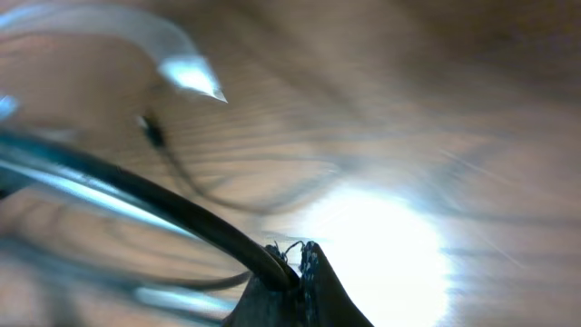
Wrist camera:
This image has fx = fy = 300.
point (553, 105) or point (251, 189) nearer camera: point (553, 105)
point (251, 189) to point (165, 109) straight line (mm): 112
3D dist point (553, 105) to point (75, 282) (mm): 507
camera range to point (165, 109) (mm): 272
3D dist point (457, 287) to point (346, 145) (mm): 118
point (567, 126) z distance from camera (mm): 158
more remote of point (75, 282) and point (346, 145): point (75, 282)
point (457, 287) z distance from camera (mm): 191
